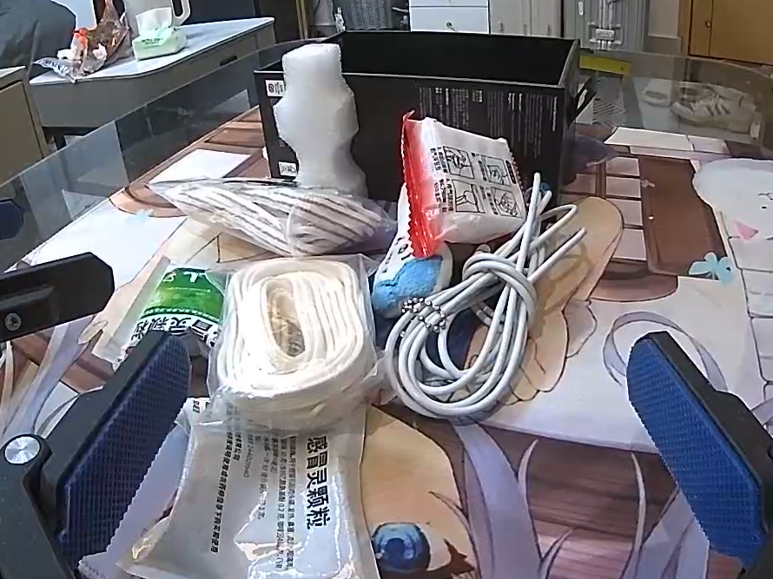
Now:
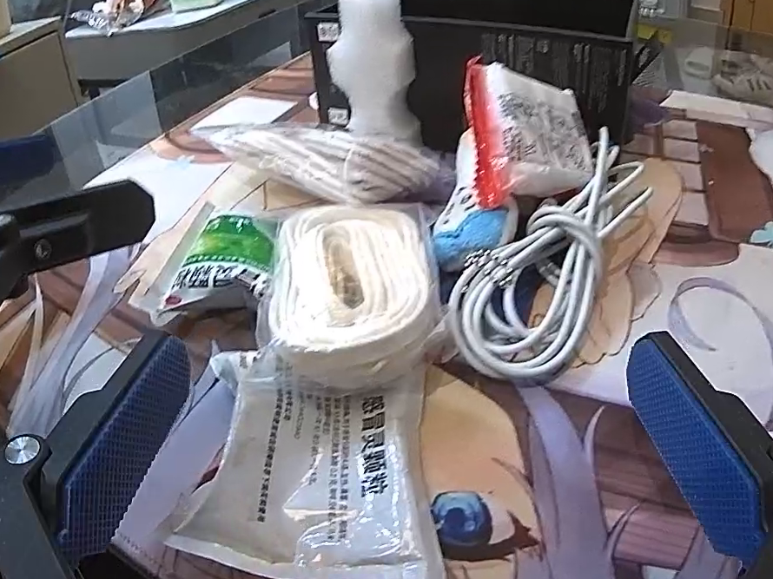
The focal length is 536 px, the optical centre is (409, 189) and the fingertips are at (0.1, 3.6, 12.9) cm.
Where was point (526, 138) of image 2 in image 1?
[458, 189]
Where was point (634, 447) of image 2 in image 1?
[570, 477]
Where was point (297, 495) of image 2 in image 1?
[246, 528]
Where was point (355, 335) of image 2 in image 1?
[295, 381]
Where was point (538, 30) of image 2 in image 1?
[472, 81]
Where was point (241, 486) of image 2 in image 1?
[196, 521]
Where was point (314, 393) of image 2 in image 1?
[262, 435]
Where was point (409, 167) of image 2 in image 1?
[351, 219]
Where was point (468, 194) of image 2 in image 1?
[405, 243]
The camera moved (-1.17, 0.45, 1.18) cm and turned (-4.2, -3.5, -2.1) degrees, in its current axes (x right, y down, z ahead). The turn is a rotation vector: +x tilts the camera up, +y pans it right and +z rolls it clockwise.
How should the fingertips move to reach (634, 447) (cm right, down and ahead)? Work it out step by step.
Match in image 1: (570, 477)
Lens distortion: too large to triangulate
Depth by eye ≈ 13.5 cm
Right of the camera ≈ 6.6 cm
Down from the camera ≈ 7.6 cm
Offset = (right, down, depth) − fingertips = (6.6, 7.6, 13.5) − (0.1, 3.6, 12.9) = (6.5, 4.0, 0.6) cm
Would the fingertips close on that exact spot? no
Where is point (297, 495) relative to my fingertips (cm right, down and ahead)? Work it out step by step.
Match in image 1: (246, 528)
Lens distortion: too large to triangulate
Depth by eye ≈ 12.2 cm
Right of the camera ≈ -3.0 cm
Down from the camera ≈ 8.0 cm
Offset = (right, down, depth) − fingertips = (-3.0, 8.0, 12.2) − (0.1, 3.6, 12.9) = (-3.1, 4.4, -0.7) cm
Would the fingertips close on that exact spot? no
